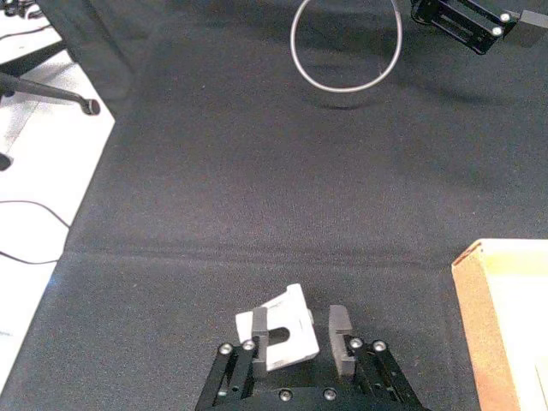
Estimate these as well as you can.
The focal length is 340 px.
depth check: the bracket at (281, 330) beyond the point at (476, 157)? No
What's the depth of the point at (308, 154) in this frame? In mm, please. Around 268 millimetres
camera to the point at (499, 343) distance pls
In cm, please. Around 16.4 centimetres
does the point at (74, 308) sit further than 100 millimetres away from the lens Yes
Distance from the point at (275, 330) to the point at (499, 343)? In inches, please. Around 4.5 inches
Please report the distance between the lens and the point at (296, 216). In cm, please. Around 24.2 centimetres
